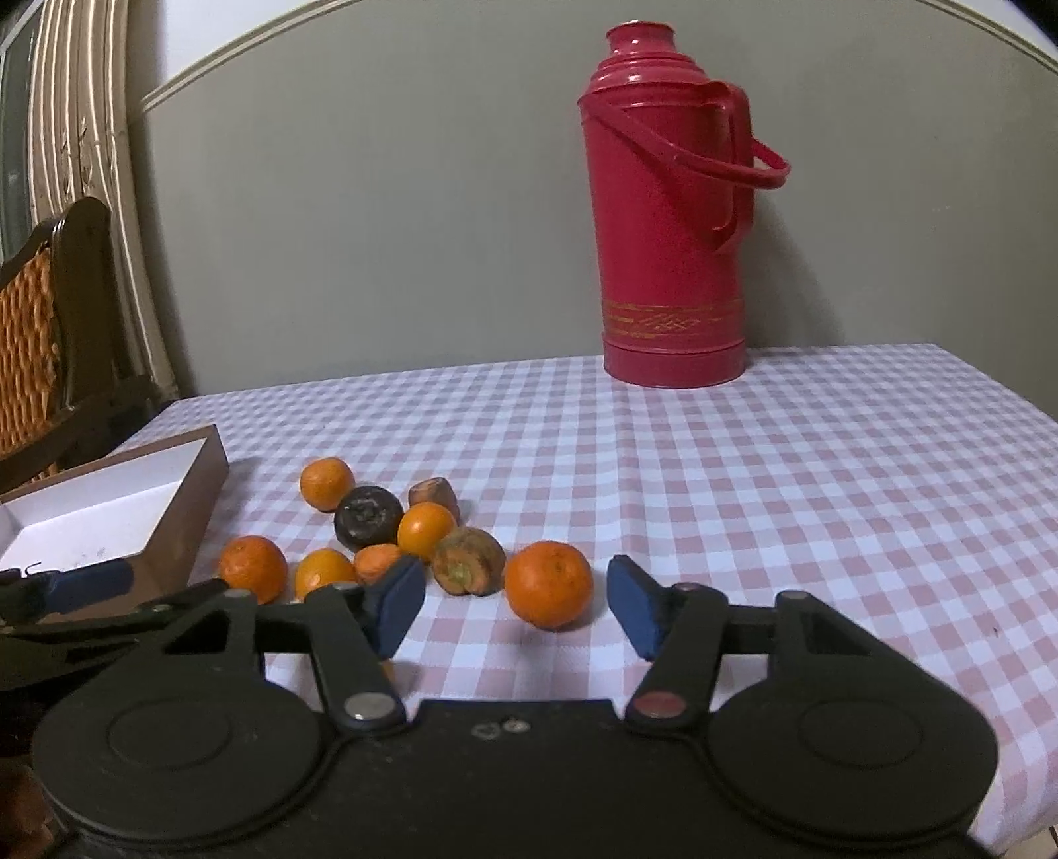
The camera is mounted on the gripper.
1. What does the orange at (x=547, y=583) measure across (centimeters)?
3.9 centimeters, roughly.
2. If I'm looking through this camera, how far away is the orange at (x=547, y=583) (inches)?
It's about 7.8 inches away.
